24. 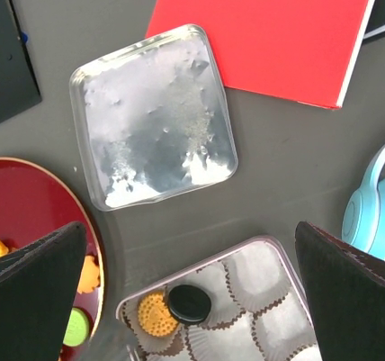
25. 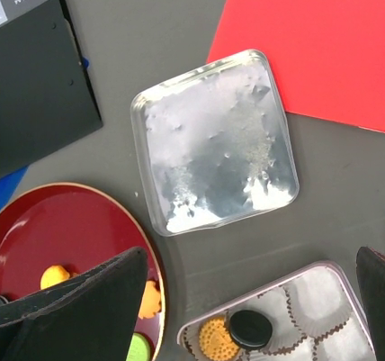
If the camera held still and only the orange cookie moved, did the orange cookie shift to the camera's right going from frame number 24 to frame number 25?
yes
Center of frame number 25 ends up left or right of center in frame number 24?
left
